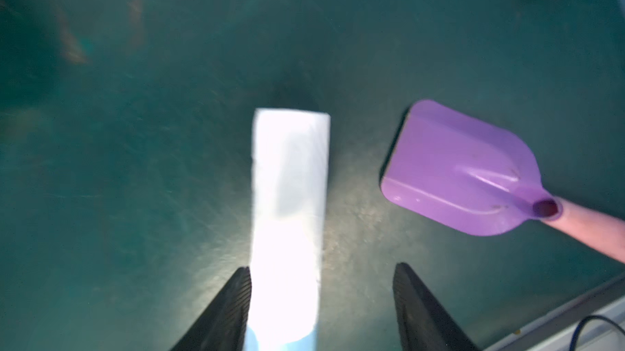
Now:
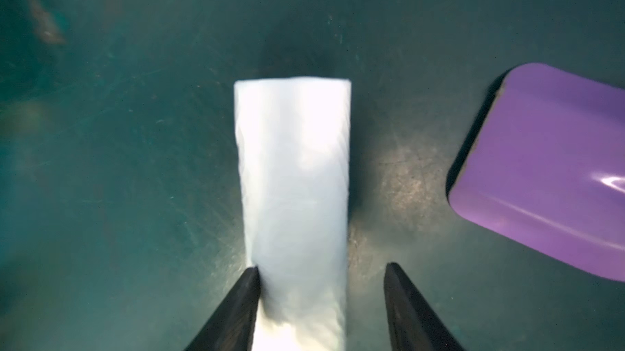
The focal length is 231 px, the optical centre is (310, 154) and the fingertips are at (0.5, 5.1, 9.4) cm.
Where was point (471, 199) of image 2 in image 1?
[395, 187]
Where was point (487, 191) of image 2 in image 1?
[404, 181]
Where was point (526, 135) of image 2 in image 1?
[423, 144]
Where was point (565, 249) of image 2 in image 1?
[449, 217]
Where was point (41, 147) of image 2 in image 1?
[46, 147]
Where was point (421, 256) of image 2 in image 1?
[365, 232]
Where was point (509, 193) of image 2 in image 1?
[415, 181]
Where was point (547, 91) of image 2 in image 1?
[434, 117]
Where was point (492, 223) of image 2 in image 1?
[408, 204]
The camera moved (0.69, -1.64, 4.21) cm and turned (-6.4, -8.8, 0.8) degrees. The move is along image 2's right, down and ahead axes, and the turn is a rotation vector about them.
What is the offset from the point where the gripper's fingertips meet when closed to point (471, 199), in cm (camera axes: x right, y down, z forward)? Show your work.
In image 1: (395, 187)
Lens distortion: small
With the camera's turn undone = (395, 187) rotated by (6.4, 8.8, -0.8) degrees = (437, 161)
Shift in y = 161 - 199 = -38 px
Pixels from centre = 161 - 154 = 7 px
Depth = (focal length * move down - pixels from centre * move ahead) / shift = (231 * (-1.64) - 7 * 4.21) / (-38) = (-378.84 - 29.47) / (-38) = -408.31 / (-38) = 10.7 cm
Right of the camera = (x - centre x) * depth / focal length = (471 - 310) * 10.7 / 231 = 7.5 cm
Down from the camera = (y - centre y) * depth / focal length = (199 - 154) * 10.7 / 231 = 2.1 cm
From the fingertips = (right, down, depth) - fingertips = (7.5, 2.1, 10.7) - (0.5, 5.1, 9.4) = (7.0, -3.0, 1.3) cm
Is that point where the fingertips would close? no
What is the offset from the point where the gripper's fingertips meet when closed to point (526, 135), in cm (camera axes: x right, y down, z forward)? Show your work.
In image 1: (423, 144)
Lens distortion: small
With the camera's turn undone = (423, 144) rotated by (6.4, 8.8, -0.8) degrees = (472, 114)
Shift in x = 472 - 526 = -54 px
Pixels from centre = 472 - 310 = 162 px
Depth = (focal length * move right - pixels from centre * move ahead) / shift = (231 * 0.69 - 162 * 4.21) / (-54) = (159.39 - 682.02) / (-54) = -522.63 / (-54) = 9.7 cm
Right of the camera = (x - centre x) * depth / focal length = (526 - 310) * 9.7 / 231 = 9.1 cm
Down from the camera = (y - centre y) * depth / focal length = (135 - 154) * 9.7 / 231 = -0.8 cm
From the fingertips = (right, down, depth) - fingertips = (9.1, -0.8, 9.7) - (0.5, 5.1, 9.4) = (8.6, -5.9, 0.3) cm
Is that point where the fingertips would close? no
